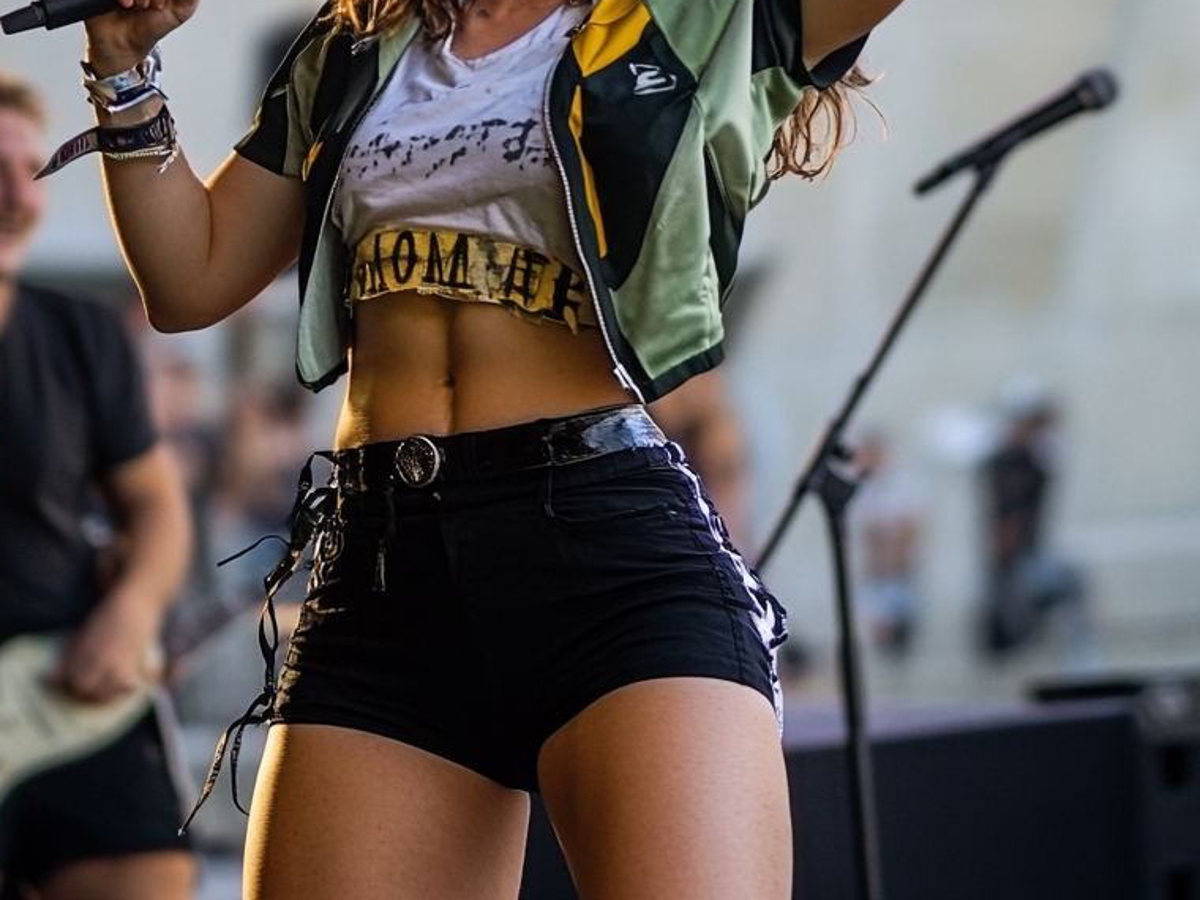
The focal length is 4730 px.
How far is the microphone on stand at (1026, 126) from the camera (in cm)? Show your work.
Edge pixels: (916, 182), (1116, 78)
Actual size ~ 38.4 cm
Size in pixels = sqrt((1116 - 916)**2 + (182 - 78)**2) = 225 px
Distance = focal length * actual size / size in pixels = 4730 * 38.4 / 225 = 807.3 cm
